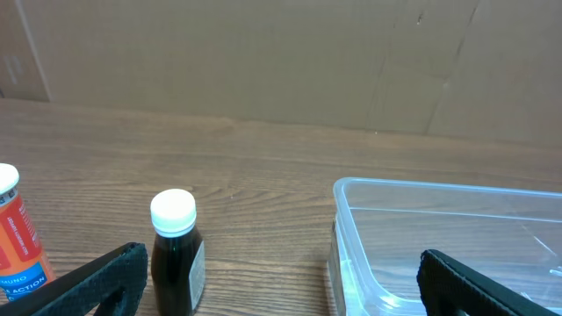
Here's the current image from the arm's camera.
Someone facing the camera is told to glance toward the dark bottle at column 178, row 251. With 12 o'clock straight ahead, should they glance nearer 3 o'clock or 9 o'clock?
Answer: 3 o'clock
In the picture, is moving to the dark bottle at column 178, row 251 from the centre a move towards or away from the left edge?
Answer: towards
